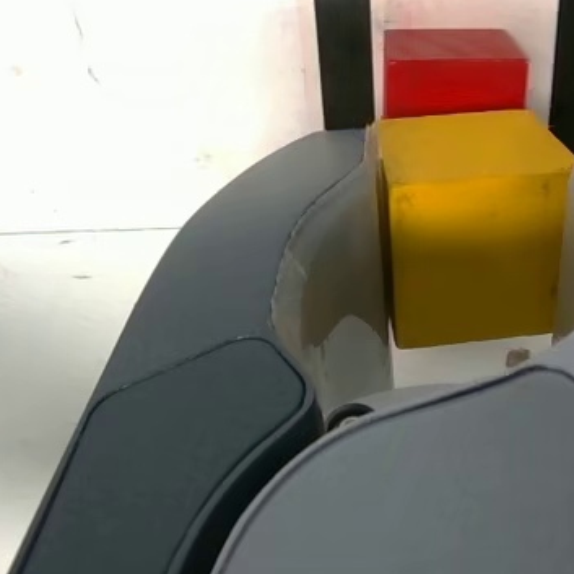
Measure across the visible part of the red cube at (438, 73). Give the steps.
True size ~ 4.1 cm
Opposite edges: (384, 73), (529, 73)
Apparent size = 529 - 384 = 145 px
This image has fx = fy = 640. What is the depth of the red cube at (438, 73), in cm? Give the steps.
Depth = focal length * true size / apparent size = 640 * 4.1 / 145 = 18.1 cm
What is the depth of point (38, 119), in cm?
22.1
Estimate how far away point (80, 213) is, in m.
0.24
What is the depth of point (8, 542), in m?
0.33
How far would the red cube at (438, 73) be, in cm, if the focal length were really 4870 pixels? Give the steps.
Depth = focal length * true size / apparent size = 4870 * 4.1 / 145 = 137.7 cm
